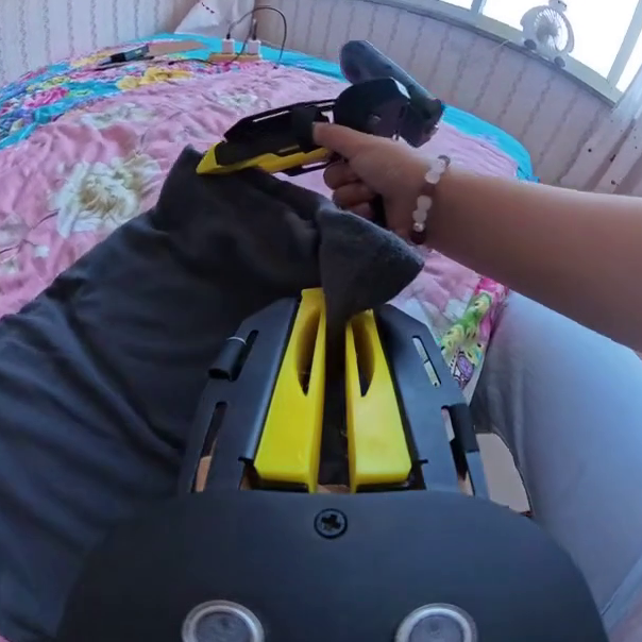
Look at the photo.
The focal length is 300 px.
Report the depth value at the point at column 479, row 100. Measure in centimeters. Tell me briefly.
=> The camera is separated from the point at column 479, row 100 by 134 centimeters.
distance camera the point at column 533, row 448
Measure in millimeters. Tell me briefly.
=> The point at column 533, row 448 sits 322 millimeters from the camera.
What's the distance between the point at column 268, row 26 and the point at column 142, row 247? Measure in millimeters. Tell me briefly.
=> Straight-line distance, the point at column 268, row 26 to the point at column 142, row 247: 2572 millimeters.
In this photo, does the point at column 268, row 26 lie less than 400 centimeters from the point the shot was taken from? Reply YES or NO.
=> YES
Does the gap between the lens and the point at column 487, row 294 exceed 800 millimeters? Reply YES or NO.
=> NO
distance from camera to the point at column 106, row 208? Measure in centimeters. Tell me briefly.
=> The point at column 106, row 208 lies at roughly 37 centimeters from the camera.
